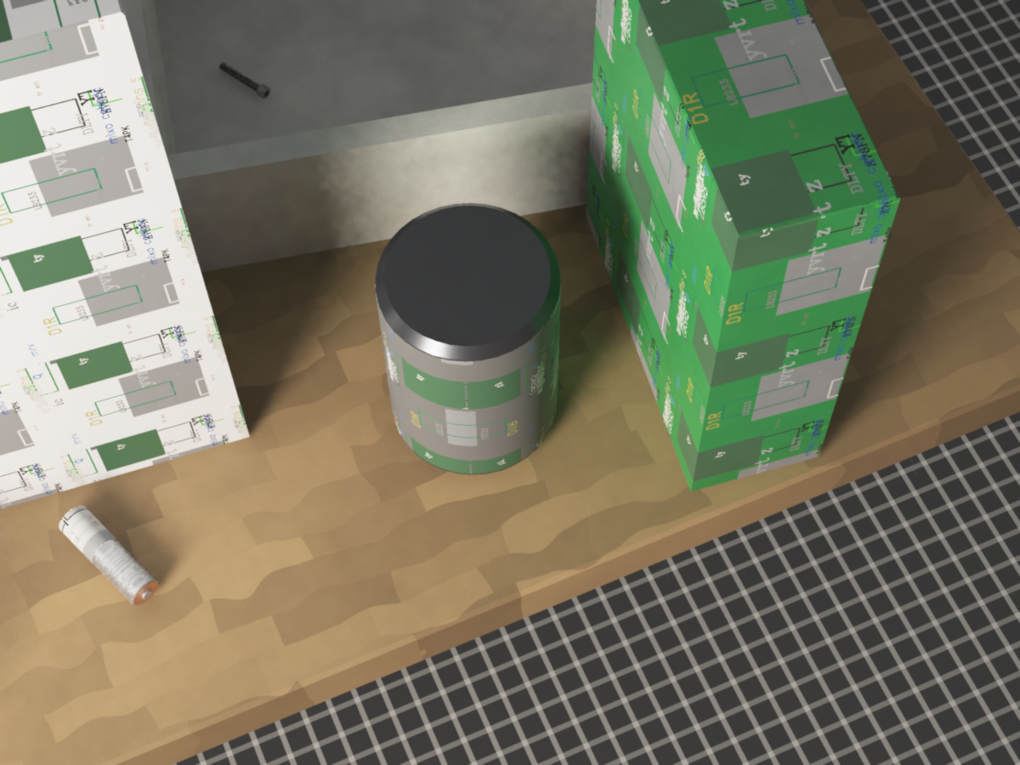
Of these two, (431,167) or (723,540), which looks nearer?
(431,167)

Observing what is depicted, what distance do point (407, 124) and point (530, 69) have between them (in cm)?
12.6

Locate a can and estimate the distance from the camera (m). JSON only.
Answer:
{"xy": [470, 336], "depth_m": 0.703}

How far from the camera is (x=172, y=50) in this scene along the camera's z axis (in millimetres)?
909

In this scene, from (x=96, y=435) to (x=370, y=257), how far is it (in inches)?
6.40

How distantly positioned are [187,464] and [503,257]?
18.3cm

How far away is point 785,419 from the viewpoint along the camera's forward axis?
75.4 centimetres

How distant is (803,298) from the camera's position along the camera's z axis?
2.185ft

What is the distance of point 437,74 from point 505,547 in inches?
10.14

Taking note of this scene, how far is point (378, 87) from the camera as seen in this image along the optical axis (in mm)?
897

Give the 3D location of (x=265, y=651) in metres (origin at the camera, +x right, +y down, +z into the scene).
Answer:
(-0.103, 0.113, 0.758)

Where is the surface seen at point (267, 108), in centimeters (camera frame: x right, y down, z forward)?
(-12.0, -13.5, 89.1)

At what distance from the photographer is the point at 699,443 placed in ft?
2.459

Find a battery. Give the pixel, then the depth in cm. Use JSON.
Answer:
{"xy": [109, 555], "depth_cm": 76.4}

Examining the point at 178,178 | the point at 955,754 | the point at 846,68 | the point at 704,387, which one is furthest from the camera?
the point at 955,754

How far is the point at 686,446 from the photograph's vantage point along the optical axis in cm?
77.6

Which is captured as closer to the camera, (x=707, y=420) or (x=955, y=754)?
(x=707, y=420)

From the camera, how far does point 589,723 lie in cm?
172.0

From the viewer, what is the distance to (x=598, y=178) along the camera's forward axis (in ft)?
2.657
